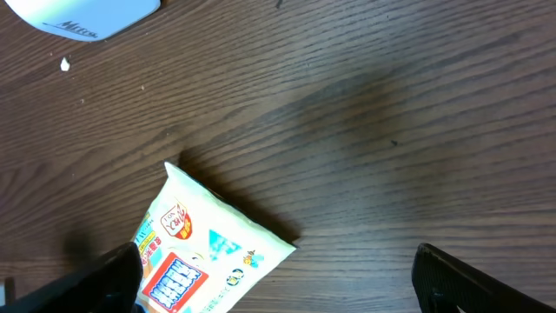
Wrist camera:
- If the robot must leave behind whichever item appears nearer the bottom of the photo, which of the white barcode scanner or the packet at <209, 252> does it take?
- the white barcode scanner
- If the packet at <209, 252> were moved slightly leftward in the frame, would it get farther from the white barcode scanner in the image?
- no
- Suppose something hits the white barcode scanner on the side next to the packet at <209, 252>. Does the white barcode scanner move right or left in the image?
- left
